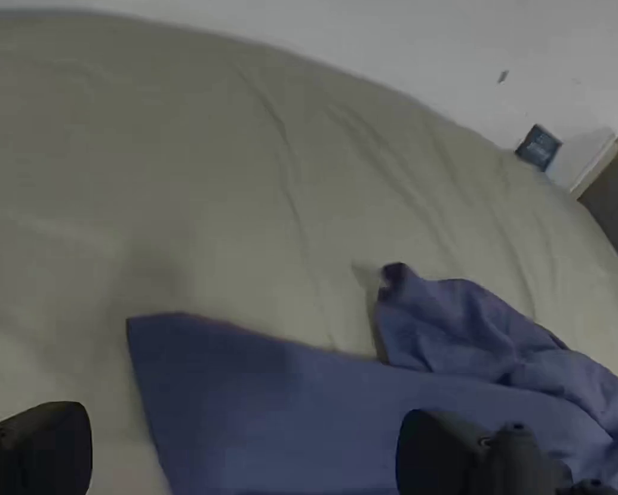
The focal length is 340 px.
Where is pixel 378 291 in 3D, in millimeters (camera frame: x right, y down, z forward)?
(61, 37, 291)

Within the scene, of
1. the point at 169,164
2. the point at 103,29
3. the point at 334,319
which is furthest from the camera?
the point at 103,29

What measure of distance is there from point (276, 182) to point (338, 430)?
230 mm

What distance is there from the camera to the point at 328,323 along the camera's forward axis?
24.9cm

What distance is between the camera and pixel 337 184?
14.63 inches

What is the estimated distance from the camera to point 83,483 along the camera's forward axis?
0.06m

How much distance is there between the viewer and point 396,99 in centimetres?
70.2

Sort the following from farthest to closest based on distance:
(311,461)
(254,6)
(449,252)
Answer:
1. (254,6)
2. (449,252)
3. (311,461)

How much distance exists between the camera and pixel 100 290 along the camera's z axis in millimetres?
188

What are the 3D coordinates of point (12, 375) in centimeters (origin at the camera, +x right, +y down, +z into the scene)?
(-16.4, 7.3, 13.1)

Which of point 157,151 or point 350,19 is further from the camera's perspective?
point 350,19

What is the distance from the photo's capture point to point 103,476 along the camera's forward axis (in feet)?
0.41

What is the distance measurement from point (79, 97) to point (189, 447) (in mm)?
377

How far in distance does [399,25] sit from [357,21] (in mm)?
105

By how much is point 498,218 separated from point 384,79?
487 millimetres

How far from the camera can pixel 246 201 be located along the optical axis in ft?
0.97

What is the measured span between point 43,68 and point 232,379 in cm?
46.5

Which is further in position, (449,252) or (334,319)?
(449,252)

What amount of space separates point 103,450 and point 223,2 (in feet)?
2.71

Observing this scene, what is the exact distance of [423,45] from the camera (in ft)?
2.42

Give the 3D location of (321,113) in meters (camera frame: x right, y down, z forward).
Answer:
(0.023, -0.200, 0.484)

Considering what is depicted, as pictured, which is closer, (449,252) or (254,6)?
(449,252)

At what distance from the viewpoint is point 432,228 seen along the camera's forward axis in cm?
39.9
